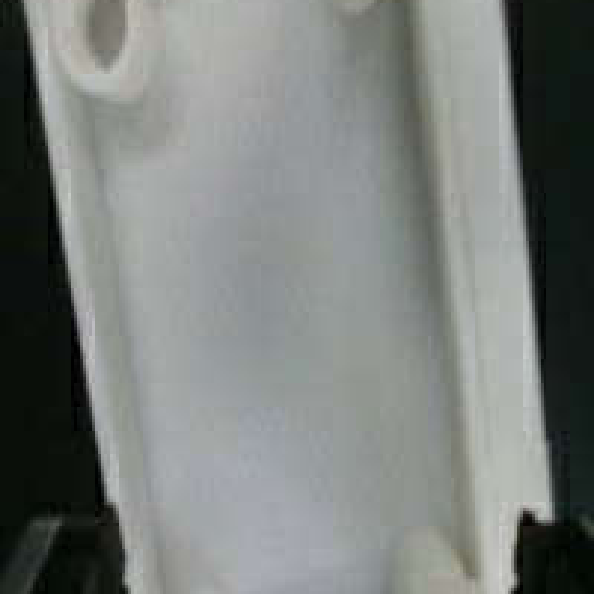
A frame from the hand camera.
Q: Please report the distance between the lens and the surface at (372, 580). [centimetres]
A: 21.6
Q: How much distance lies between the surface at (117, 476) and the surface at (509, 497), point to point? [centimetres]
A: 15.7
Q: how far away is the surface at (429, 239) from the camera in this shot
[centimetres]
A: 20.2
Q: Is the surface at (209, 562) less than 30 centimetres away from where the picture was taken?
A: yes
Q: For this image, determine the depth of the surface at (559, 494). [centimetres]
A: 21.0
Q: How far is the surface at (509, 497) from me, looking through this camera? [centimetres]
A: 18.4
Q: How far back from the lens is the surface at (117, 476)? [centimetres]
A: 19.2
